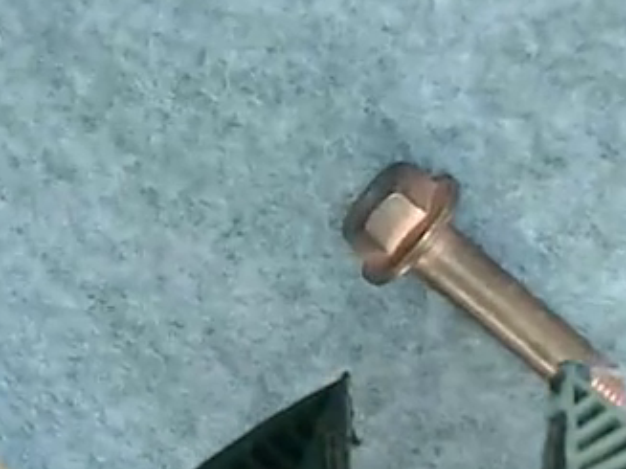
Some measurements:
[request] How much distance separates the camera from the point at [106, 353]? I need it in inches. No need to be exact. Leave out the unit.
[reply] 8
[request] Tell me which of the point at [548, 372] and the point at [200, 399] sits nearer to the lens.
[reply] point at [548, 372]
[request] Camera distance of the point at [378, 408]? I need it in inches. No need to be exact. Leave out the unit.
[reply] 7
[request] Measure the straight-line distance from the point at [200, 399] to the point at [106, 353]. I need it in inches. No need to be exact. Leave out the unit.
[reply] 1
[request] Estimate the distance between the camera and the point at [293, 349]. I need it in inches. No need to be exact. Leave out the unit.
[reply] 7
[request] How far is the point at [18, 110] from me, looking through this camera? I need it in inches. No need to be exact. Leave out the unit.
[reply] 6
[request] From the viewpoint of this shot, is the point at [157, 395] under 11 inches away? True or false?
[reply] True.
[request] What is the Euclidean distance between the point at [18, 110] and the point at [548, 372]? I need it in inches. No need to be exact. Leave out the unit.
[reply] 4
